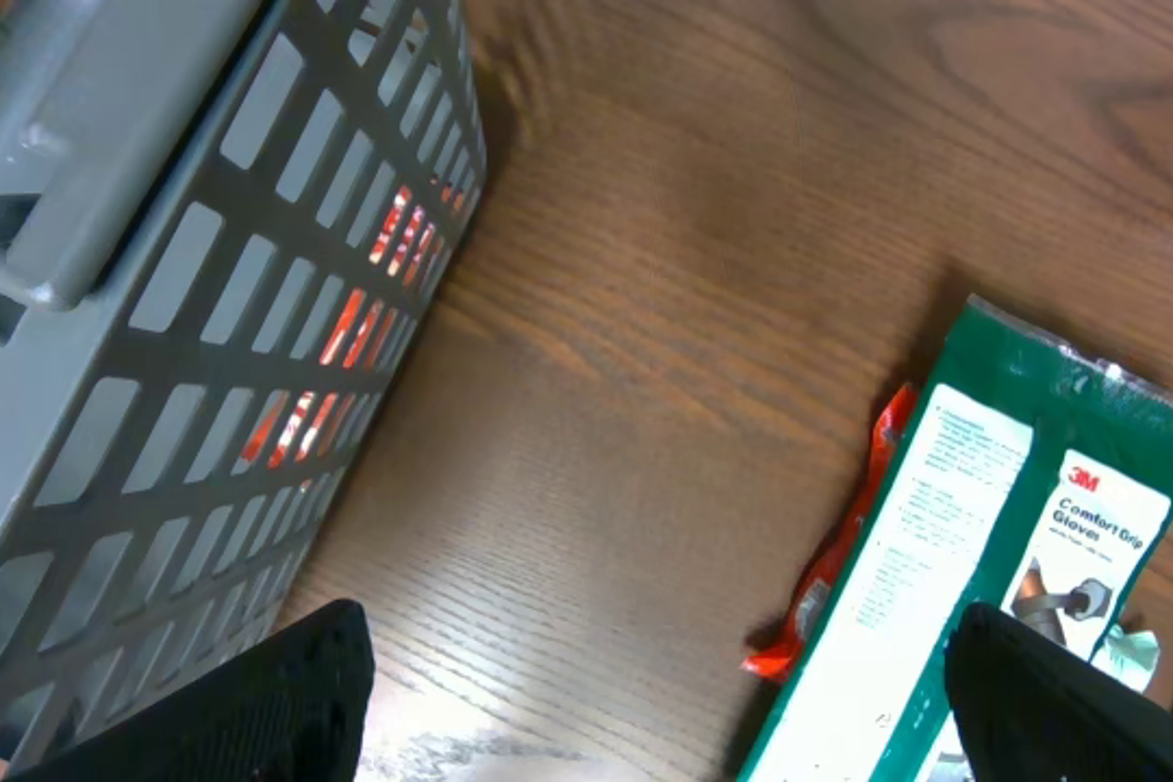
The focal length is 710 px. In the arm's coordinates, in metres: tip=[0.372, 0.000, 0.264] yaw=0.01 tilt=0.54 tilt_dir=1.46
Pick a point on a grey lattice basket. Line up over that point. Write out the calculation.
Grey lattice basket: pixel (111, 611)
Spot straight below the gripper: (615, 499)
Offset right in the image ~ -0.125 m
Offset up in the image ~ -0.014 m
Image right, in the arm's axes = (cos(yaw), sin(yaw)) = (cos(0.01), sin(0.01)) = (1.000, 0.010)
Image up, in the arm's axes = (-sin(yaw), cos(yaw)) = (-0.010, 1.000)
Move = offset right * image right + offset up * image up = -0.125 * (1.000, 0.010) + (-0.014) * (-0.010, 1.000) = (-0.125, -0.015) m
New position = tip + move = (0.372, 0.000) + (-0.125, -0.015) = (0.247, -0.015) m
Length of the move = sqrt((-0.125)**2 + (-0.015)**2) = 0.126 m
Lined up before moving (within 0.02 m)? 0.126 >= 0.02, so no
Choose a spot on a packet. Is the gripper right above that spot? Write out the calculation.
Packet: pixel (1052, 452)
Spot straight below the gripper: (615, 499)
Offset right in the image ~ 0.203 m
Offset up in the image ~ 0.026 m
Image right, in the arm's axes = (cos(yaw), sin(yaw)) = (cos(0.01), sin(0.01)) = (1.000, 0.010)
Image up, in the arm's axes = (-sin(yaw), cos(yaw)) = (-0.010, 1.000)
Move = offset right * image right + offset up * image up = 0.203 * (1.000, 0.010) + 0.026 * (-0.010, 1.000) = (0.203, 0.028) m
New position = tip + move = (0.372, 0.000) + (0.203, 0.028) = (0.575, 0.028) m
Length of the move = sqrt(0.203**2 + 0.028**2) = 0.205 m
Lined up (within 0.02 m)? 0.205 >= 0.02, so no
